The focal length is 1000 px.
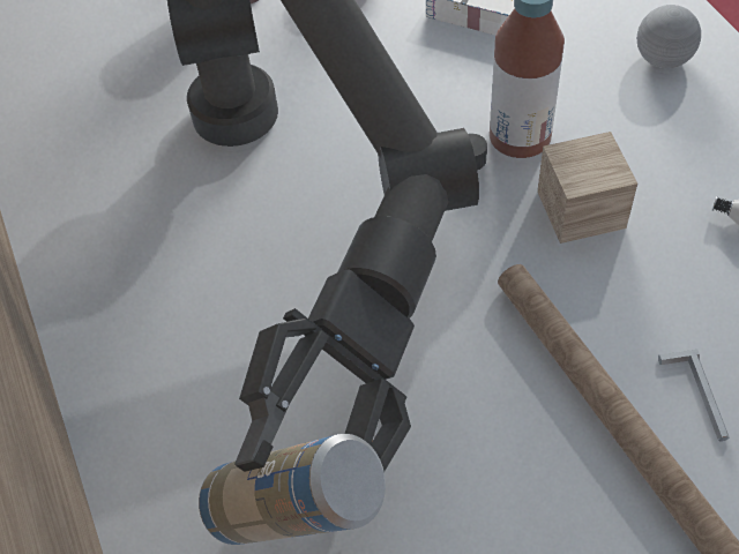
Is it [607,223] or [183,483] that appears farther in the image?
[607,223]

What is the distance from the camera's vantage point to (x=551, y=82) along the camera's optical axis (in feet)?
2.676

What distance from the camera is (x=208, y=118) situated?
2.899ft

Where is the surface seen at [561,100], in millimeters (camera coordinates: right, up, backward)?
(176, 161, -919)

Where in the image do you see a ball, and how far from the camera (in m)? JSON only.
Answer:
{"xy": [669, 36], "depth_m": 0.891}

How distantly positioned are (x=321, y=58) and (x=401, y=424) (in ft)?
0.907

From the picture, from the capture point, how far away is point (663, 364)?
75.3 cm

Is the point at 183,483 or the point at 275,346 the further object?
the point at 183,483

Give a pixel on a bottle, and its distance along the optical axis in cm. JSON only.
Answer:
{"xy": [525, 79], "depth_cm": 80.4}

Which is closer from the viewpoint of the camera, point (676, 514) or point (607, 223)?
point (676, 514)

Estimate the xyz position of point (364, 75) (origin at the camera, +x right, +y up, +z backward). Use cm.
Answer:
(-0.4, 14.7, -73.3)

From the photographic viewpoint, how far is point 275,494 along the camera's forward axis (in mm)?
575

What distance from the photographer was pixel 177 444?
0.741 metres

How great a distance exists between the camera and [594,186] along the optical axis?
0.785m

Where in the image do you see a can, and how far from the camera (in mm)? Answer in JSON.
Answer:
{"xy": [295, 492], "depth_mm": 560}

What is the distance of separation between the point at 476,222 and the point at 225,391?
25.3 centimetres

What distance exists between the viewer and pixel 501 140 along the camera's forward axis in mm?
874

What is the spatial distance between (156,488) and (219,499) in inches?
4.62

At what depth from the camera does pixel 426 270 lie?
27.67 inches

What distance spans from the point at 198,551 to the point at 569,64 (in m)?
0.557
